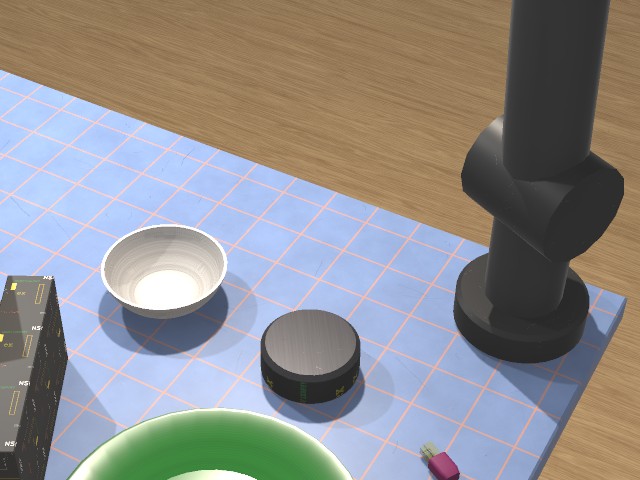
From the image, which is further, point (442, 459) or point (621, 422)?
point (621, 422)

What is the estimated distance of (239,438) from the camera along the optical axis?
99.3 centimetres

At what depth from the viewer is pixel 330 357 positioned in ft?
3.38

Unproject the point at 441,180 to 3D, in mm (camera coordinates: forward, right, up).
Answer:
(2697, 265, 130)

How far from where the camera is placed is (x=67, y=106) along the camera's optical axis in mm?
1350

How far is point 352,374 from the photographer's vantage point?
1.04 m

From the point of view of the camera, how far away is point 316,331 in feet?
3.45

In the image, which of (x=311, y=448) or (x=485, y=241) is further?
(x=485, y=241)

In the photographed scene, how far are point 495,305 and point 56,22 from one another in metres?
2.31

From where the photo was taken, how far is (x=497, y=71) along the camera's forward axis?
9.900ft

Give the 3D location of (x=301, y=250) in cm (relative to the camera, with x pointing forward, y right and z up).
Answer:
(118.2, -1.8, -1.0)

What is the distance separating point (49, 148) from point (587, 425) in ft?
4.08

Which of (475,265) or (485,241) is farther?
(485,241)

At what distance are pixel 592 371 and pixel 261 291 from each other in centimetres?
30.7

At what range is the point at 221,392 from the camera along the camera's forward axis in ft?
3.43

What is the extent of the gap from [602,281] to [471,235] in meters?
0.28

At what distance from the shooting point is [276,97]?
2.92 meters
